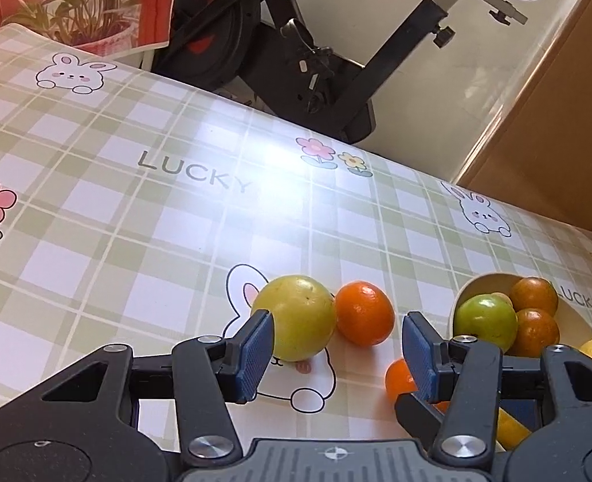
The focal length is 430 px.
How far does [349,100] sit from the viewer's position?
40.40 inches

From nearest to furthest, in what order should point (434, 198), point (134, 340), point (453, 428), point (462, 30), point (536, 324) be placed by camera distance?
point (453, 428) → point (134, 340) → point (536, 324) → point (434, 198) → point (462, 30)

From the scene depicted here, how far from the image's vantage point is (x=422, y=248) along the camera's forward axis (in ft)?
1.19

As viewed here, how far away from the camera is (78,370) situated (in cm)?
8.4

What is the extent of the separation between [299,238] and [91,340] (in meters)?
0.17

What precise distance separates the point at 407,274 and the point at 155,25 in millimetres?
1028

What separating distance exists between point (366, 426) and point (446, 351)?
140 millimetres

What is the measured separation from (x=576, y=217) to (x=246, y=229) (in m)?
0.57

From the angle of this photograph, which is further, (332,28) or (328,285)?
(332,28)

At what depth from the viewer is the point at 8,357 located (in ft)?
0.57

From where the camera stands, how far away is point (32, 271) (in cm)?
21.2

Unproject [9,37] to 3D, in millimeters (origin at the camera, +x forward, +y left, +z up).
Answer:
(366, 334, 221)

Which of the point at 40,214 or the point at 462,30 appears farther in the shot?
the point at 462,30

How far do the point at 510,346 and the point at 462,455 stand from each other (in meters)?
0.24

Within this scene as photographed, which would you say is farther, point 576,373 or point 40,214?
point 40,214

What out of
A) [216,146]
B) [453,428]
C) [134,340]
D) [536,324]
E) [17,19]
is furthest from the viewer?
[17,19]

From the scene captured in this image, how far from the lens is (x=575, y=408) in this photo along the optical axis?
0.206 ft

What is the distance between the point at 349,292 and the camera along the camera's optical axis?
0.26 m

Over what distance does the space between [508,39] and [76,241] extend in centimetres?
127.5

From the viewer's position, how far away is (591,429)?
0.06 m

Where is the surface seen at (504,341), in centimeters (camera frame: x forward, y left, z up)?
(25.9, -13.8, -6.9)

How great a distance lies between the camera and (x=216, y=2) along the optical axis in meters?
1.00

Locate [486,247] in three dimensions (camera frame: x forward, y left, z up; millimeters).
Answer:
(404, -192, -8)
